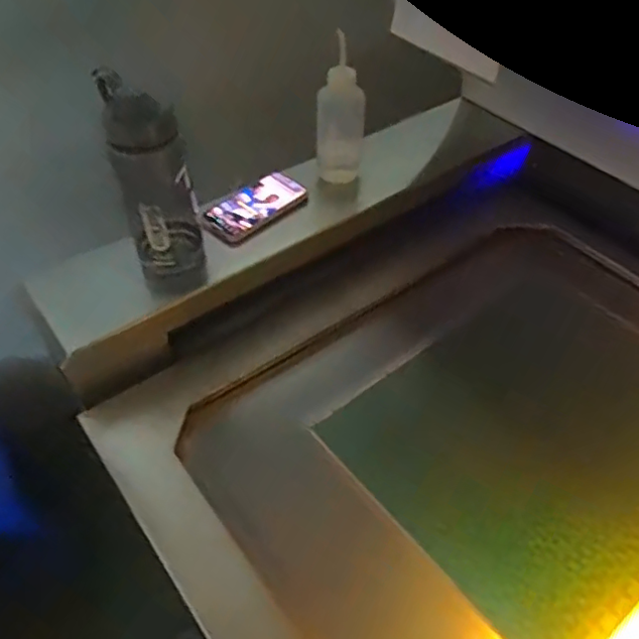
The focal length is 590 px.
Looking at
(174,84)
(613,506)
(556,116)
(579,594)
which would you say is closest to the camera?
(579,594)

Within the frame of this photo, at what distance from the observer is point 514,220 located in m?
1.079

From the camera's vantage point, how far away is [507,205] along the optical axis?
1093mm

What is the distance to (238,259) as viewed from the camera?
0.898 meters

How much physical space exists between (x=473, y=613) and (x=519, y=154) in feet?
2.670

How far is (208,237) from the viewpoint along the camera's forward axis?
85.3 centimetres

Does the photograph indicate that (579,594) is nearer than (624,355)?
Yes

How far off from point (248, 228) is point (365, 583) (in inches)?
19.81

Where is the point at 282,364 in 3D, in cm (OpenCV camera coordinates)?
(-5.3, 6.5, 85.7)

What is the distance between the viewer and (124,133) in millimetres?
678

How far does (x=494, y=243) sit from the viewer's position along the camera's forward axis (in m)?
1.040

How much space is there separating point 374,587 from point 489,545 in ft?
0.467

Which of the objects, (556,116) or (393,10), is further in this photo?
(556,116)

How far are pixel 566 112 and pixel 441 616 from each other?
0.903 metres

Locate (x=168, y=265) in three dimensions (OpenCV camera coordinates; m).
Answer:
(-0.203, -0.073, 0.797)

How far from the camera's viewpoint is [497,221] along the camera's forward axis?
106.7 cm

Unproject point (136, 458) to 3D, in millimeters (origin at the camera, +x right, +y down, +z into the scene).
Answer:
(-247, 187, 798)

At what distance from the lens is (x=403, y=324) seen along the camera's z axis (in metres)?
0.937

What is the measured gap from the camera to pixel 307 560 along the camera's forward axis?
0.710 meters

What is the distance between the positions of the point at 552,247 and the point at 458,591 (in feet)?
2.070

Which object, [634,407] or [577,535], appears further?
[634,407]

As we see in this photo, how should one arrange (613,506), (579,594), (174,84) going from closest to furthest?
(579,594), (613,506), (174,84)

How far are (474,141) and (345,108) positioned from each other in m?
0.282
